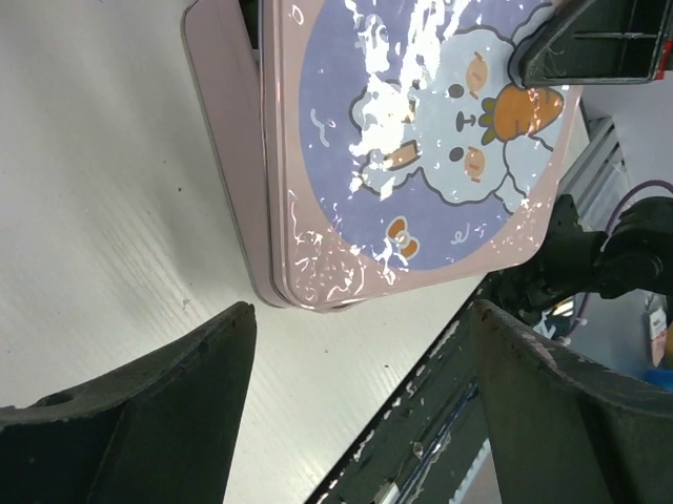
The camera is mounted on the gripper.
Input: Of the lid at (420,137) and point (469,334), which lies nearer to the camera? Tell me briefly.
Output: The nearer one is the lid at (420,137).
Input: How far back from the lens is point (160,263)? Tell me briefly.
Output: 239 mm from the camera.
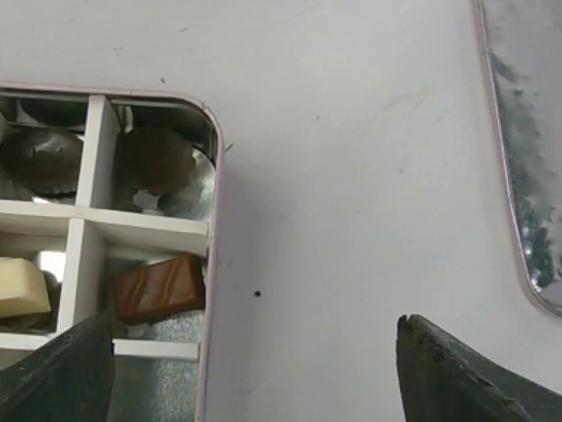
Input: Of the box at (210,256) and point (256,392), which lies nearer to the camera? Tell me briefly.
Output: The nearer one is the box at (210,256).
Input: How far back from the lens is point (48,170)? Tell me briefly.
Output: 242 mm from the camera.
